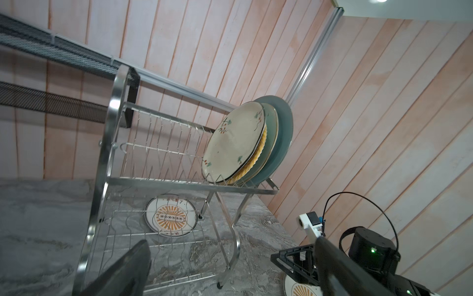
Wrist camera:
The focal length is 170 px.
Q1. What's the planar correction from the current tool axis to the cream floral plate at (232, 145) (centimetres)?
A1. 0.6 right, 6.9 down

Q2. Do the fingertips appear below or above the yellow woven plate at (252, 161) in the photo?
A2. below

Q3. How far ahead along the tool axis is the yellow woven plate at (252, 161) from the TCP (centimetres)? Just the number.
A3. 22.0

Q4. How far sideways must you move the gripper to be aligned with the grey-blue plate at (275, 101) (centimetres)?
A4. 10.7 right

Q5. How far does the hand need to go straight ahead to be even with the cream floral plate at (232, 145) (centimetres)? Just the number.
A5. 28.5

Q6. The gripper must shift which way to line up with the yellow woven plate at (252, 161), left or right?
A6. right

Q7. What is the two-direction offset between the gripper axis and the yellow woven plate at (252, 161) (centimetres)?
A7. 4.3 right, 7.3 down

